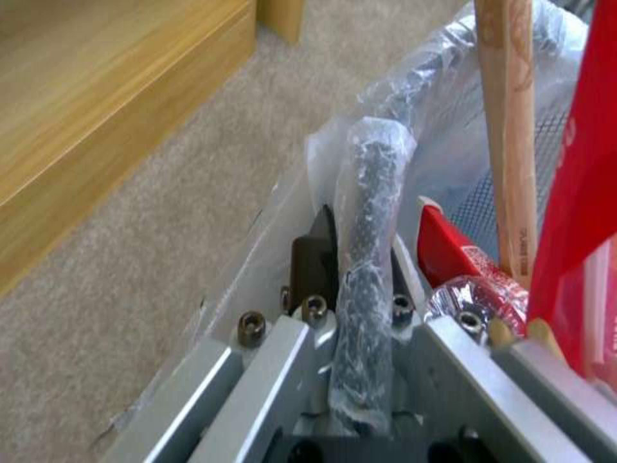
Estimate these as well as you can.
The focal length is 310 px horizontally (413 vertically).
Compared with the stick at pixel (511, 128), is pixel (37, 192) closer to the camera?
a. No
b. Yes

a

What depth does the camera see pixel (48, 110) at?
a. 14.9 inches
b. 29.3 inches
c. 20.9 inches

a

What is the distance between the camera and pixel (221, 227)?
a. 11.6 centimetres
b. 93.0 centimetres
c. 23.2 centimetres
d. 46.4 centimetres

d

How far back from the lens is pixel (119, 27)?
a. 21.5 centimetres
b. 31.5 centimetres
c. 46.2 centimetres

c

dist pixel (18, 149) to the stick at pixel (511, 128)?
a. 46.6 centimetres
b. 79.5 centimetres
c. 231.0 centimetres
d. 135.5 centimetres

a

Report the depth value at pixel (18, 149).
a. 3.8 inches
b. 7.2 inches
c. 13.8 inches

c

